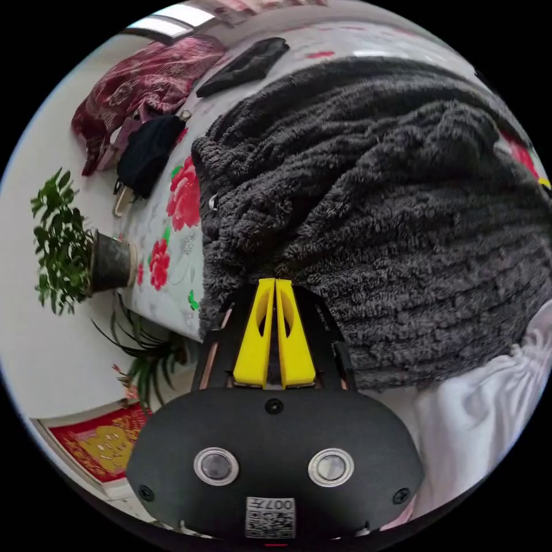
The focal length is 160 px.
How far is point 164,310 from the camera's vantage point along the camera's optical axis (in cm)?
33.1

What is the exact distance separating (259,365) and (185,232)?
313mm

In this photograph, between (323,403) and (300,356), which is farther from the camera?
(300,356)

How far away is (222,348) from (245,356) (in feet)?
0.040

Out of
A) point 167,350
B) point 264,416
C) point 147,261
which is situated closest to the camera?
point 264,416

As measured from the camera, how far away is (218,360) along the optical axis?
0.065m

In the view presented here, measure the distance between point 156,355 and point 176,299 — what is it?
71.2 cm

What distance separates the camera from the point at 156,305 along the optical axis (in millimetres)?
353

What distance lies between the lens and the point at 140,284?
16.49 inches

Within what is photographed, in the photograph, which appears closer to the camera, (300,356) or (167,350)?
(300,356)

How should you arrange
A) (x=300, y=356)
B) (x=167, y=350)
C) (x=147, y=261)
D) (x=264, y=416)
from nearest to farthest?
(x=264, y=416)
(x=300, y=356)
(x=147, y=261)
(x=167, y=350)

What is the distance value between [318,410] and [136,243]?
69.2cm

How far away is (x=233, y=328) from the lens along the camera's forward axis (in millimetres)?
81

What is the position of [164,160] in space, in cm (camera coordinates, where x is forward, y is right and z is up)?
(33.4, -34.5, 35.9)

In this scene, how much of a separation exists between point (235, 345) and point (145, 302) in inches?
20.20

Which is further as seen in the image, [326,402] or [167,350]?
[167,350]

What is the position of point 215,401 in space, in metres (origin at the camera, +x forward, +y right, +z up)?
(0.046, -0.023, -0.043)

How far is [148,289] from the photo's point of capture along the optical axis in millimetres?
381

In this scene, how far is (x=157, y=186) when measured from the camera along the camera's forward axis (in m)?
0.364

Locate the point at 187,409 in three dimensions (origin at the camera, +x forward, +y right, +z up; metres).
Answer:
(0.041, -0.033, -0.046)

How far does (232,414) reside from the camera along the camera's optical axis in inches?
1.67

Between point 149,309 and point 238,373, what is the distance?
0.487 m

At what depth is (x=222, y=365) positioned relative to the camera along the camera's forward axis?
0.063 metres
